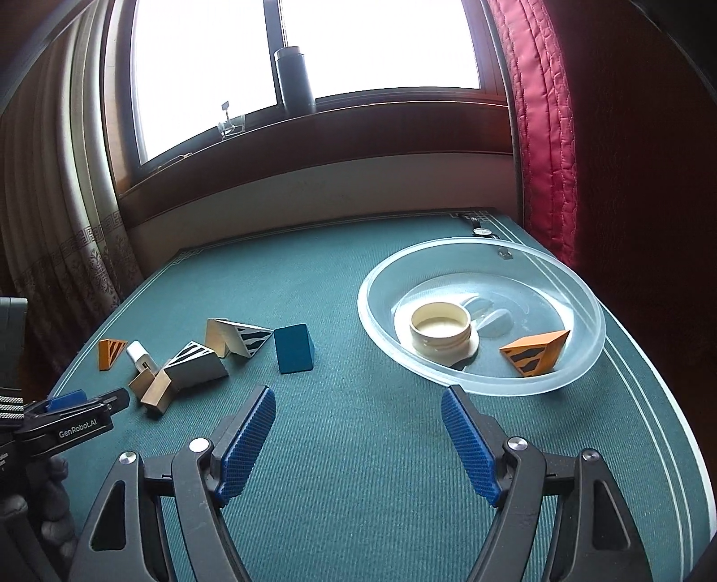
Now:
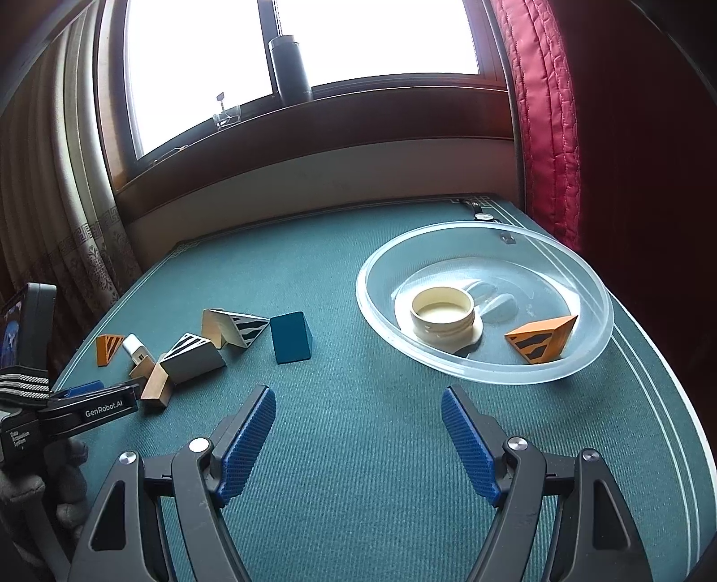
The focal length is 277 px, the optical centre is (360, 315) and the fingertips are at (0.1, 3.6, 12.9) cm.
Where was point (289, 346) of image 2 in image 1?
[292, 356]
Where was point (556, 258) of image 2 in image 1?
[552, 273]
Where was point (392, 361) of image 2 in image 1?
[391, 373]
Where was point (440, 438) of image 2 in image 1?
[437, 446]
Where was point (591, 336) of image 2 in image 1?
[583, 349]
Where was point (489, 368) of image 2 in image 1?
[484, 380]
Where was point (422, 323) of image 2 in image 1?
[420, 337]
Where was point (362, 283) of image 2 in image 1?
[364, 297]
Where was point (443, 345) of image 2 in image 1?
[441, 359]
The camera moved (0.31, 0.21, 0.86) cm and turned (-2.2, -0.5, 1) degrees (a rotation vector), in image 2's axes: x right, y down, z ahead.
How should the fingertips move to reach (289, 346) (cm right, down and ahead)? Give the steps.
In image 1: (292, 356)
Lens distortion: small
With the camera's turn undone = (292, 356) rotated by (2.2, 0.5, -1) degrees = (296, 346)
Parallax in x = 296 - 289 = 7 px, too small to triangulate
Depth: about 21.4 cm
Right of the camera: about -5.6 cm
Down from the camera: about 2.5 cm
Offset = (right, down, depth) - fingertips = (-5.6, 2.5, 21.4) - (0.1, 3.6, 12.9) = (-5.7, -1.1, 8.5) cm
Would the fingertips close on that exact spot? no
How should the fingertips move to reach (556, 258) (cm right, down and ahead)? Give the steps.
In image 1: (552, 273)
Lens distortion: too large to triangulate
Depth: about 23.1 cm
Right of the camera: about 20.5 cm
Down from the camera: about -5.9 cm
Offset = (right, down, depth) - fingertips = (20.5, -5.9, 23.1) - (0.1, 3.6, 12.9) = (20.4, -9.5, 10.2) cm
Would the fingertips close on that exact spot? no
